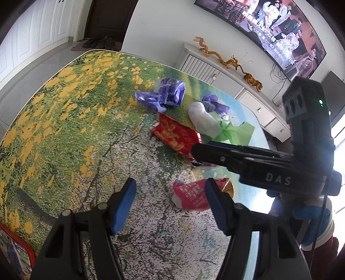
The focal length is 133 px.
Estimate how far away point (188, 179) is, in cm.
16.2
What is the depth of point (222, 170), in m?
0.193
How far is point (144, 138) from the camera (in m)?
0.170
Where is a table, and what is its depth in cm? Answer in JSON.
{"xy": [64, 134], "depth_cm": 12.6}
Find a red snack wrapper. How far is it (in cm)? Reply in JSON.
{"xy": [174, 135], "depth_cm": 16.9}
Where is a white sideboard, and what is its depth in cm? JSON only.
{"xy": [215, 71], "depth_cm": 91.4}
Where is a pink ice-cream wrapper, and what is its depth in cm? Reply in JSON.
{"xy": [192, 196], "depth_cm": 12.9}
